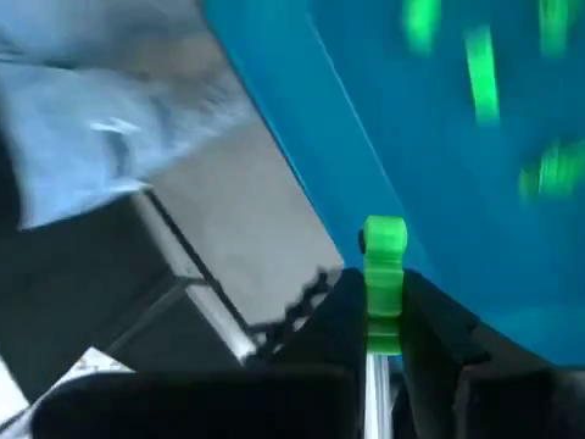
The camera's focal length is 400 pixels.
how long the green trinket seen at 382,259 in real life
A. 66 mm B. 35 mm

B

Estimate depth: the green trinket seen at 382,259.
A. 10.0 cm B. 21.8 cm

A

